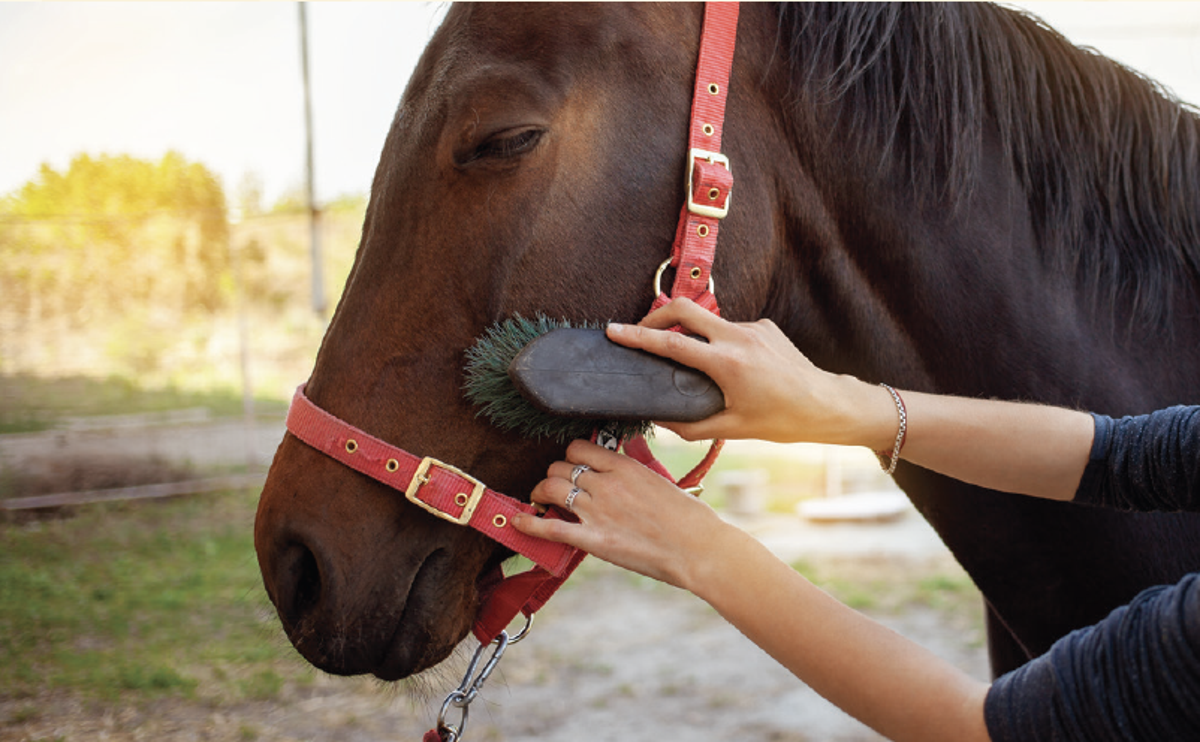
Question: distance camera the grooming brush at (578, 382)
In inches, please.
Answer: The depth is 24.0 inches.

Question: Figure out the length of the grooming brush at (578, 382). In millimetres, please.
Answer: 158 millimetres end to end.

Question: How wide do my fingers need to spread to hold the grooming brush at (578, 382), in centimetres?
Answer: roughly 7.1 centimetres

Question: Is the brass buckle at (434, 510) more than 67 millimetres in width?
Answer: no

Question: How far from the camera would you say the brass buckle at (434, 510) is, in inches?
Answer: Maybe 25.7 inches.

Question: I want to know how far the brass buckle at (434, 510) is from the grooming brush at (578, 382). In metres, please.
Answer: Close to 0.134 metres.

